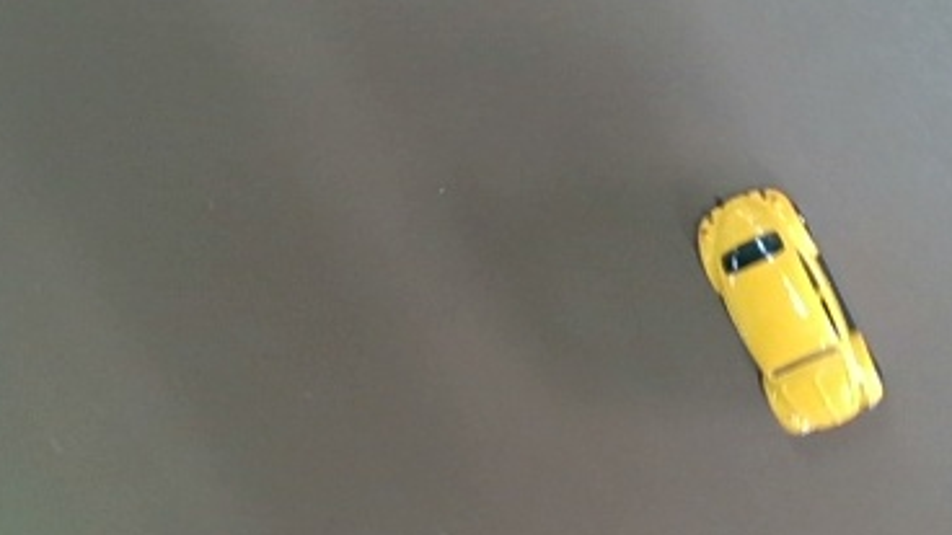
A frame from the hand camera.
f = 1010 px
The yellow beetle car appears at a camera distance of 40.8 cm.
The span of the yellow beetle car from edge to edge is 4.4 cm.
